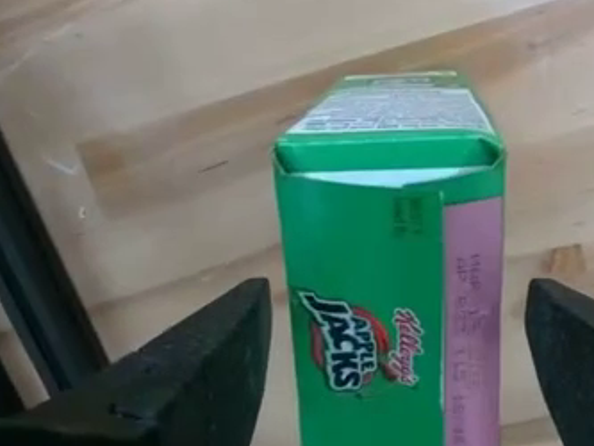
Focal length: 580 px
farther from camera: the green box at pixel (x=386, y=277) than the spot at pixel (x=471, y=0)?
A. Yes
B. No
B. No

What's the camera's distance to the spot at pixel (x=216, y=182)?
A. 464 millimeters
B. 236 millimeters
B. 236 millimeters

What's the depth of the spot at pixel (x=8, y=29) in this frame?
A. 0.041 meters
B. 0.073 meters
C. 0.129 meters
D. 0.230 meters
D. 0.230 meters

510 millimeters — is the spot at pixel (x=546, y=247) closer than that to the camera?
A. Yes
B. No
A. Yes

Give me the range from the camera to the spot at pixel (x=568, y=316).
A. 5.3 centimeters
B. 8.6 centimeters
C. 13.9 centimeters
B. 8.6 centimeters

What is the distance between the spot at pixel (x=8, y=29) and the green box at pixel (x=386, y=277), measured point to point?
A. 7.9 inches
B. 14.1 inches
A. 7.9 inches

